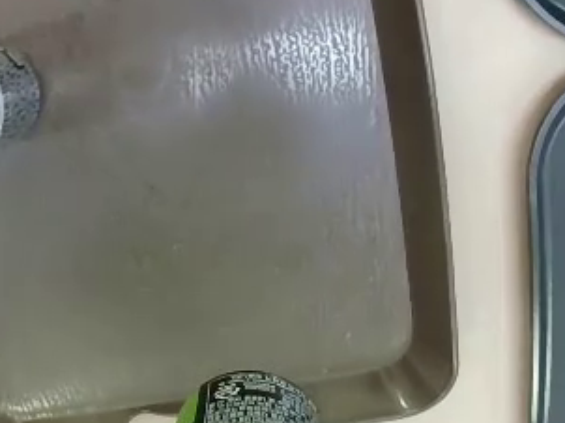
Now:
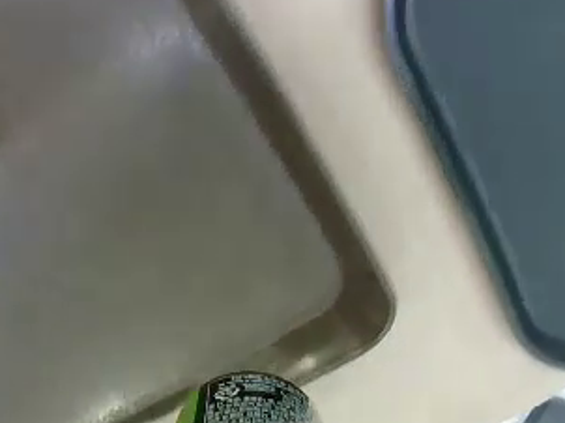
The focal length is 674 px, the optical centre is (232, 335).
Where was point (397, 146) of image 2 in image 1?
[496, 248]
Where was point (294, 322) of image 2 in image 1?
[349, 370]
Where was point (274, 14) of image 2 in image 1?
[447, 97]
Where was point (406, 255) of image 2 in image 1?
[465, 344]
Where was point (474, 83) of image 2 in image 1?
out of view
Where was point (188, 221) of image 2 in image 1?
[299, 245]
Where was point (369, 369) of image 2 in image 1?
out of view
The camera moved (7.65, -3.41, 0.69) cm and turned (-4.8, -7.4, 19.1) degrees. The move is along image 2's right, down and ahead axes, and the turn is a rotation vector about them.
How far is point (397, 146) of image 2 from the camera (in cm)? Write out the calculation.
Match in image 1: (496, 248)
Lens distortion: too large to triangulate
Estimated depth ≈ 30.7 cm
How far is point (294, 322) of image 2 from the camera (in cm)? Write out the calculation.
Match in image 1: (349, 370)
Lens distortion: small
With the camera's turn undone = (349, 370) rotated by (4.8, 7.4, -19.1) degrees = (436, 258)
Shift in x = 436 - 294 = 142 px
Pixels from centre = 436 - 232 = 204 px
Depth = (focal length · move right - pixels from centre · move ahead) / shift = (674 · 7.65 - 204 · 0.69) / 142 = (5156.1 - 140.76) / 142 = 5015.34 / 142 = 35.3 cm
